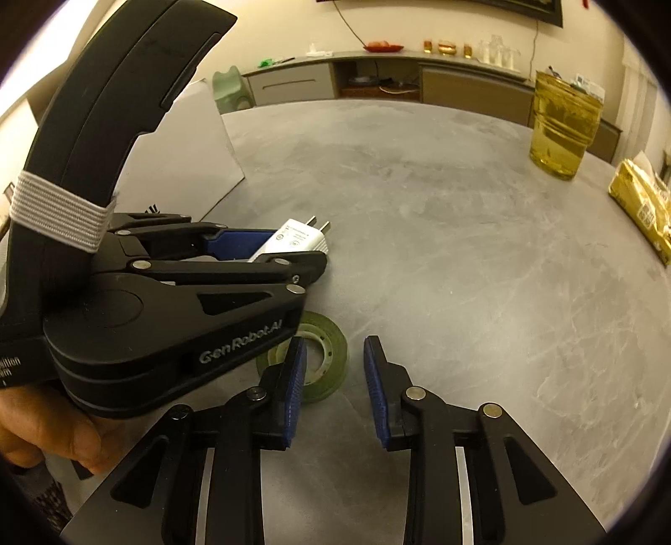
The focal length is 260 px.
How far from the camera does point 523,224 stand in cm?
16.2

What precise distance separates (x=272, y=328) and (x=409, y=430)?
5.3cm

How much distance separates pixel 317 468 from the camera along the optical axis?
98 mm

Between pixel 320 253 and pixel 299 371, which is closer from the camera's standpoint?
pixel 299 371

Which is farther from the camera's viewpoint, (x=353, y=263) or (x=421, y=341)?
(x=353, y=263)

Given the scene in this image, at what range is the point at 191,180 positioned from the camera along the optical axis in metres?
0.20

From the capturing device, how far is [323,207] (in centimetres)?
20.4

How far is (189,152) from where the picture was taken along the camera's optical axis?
184mm

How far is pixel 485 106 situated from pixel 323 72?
888mm

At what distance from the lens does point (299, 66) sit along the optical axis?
1.12 m

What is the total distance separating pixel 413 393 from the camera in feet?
0.25

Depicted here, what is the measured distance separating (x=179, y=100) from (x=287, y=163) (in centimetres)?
13.8

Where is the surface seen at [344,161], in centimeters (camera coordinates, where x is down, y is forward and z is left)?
(-11.8, 24.4, -1.2)

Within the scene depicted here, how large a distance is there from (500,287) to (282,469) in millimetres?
160

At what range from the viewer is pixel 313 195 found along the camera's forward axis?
8.49 inches

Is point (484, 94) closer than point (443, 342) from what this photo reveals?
No

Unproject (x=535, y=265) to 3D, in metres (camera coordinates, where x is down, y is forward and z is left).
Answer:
(-0.008, 0.140, -0.142)
